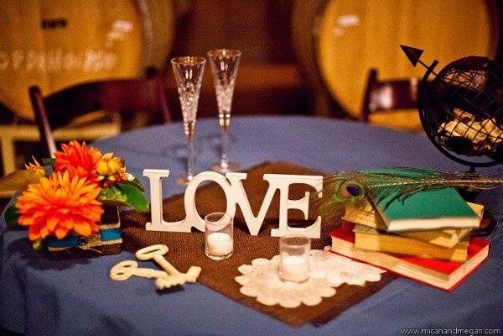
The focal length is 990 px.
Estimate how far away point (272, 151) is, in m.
2.360
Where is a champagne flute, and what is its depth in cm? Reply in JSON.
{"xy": [188, 102], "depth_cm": 204.7}
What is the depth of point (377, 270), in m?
1.691
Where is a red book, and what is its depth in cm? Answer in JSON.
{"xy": [414, 264], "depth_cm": 165.8}
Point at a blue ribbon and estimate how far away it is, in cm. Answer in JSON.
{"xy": [76, 238], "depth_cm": 173.6}
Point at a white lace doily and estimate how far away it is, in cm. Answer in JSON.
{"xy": [308, 290], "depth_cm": 162.3}
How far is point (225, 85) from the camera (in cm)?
213.9
